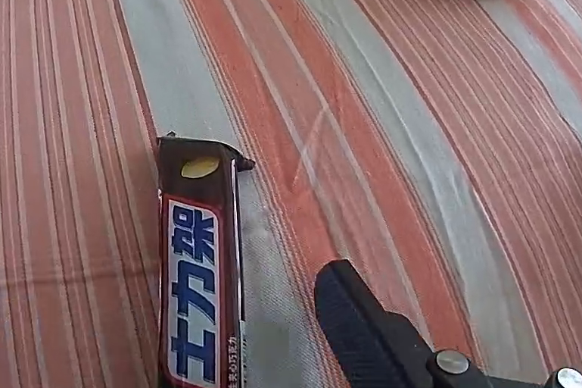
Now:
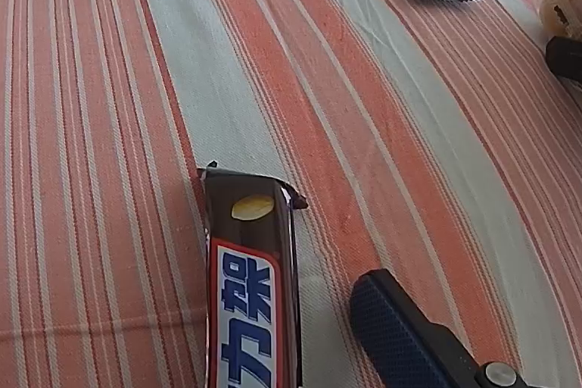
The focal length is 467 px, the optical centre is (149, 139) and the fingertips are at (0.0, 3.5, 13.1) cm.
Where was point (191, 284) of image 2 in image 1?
[150, 237]
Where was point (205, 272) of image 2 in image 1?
[160, 224]
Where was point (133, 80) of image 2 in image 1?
[103, 63]
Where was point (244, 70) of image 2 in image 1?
[203, 52]
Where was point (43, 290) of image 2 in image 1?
[24, 246]
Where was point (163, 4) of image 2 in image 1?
out of view
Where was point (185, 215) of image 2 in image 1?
[146, 178]
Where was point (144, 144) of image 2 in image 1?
[111, 118]
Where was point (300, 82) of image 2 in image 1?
[254, 60]
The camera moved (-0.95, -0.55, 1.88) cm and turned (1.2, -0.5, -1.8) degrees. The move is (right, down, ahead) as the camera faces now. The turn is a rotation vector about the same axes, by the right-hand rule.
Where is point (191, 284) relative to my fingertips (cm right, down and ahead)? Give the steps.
Same point in image 1: (150, 237)
Lens distortion: small
Without the rotation = (150, 237) rotated by (-1.2, 0.5, 1.8) degrees = (151, 247)
Disparity in x = 151 − 191 = -40 px
Pixels from centre = 151 − 149 = 2 px
Depth = (focal length × move right − pixels from centre × move ahead) ÷ disparity = (467 × (-0.95) − 2 × 1.88) ÷ (-40) = (-443.65 − 3.76) ÷ (-40) = -447.41 ÷ (-40) = 11.2 cm
Right of the camera = (x − centre x) × depth ÷ focal length = (191 − 149) × 11.2 ÷ 467 = 1.0 cm
Down from the camera = (y − centre y) × depth ÷ focal length = (284 − 139) × 11.2 ÷ 467 = 3.5 cm
From the fingertips = (right, down, depth) − fingertips = (1.0, 3.5, 11.2) − (0.0, 3.5, 13.1) = (1.0, 0.0, -1.9) cm
Between the fingers? yes
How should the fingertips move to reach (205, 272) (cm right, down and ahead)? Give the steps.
Same point in image 1: (160, 224)
Lens distortion: small
Without the rotation = (160, 224) rotated by (-1.2, 0.5, 1.8) degrees = (161, 235)
Disparity in x = 161 − 205 = -44 px
Pixels from centre = 161 − 149 = 12 px
Depth = (focal length × move right − pixels from centre × move ahead) ÷ disparity = (467 × (-0.95) − 12 × 1.88) ÷ (-44) = (-443.65 − 22.56) ÷ (-44) = -466.21 ÷ (-44) = 10.6 cm
Right of the camera = (x − centre x) × depth ÷ focal length = (205 − 149) × 10.6 ÷ 467 = 1.3 cm
Down from the camera = (y − centre y) × depth ÷ focal length = (272 − 139) × 10.6 ÷ 467 = 3.0 cm
From the fingertips = (right, down, depth) − fingertips = (1.3, 3.0, 10.6) − (0.0, 3.5, 13.1) = (1.3, -0.5, -2.5) cm
Between the fingers? maybe
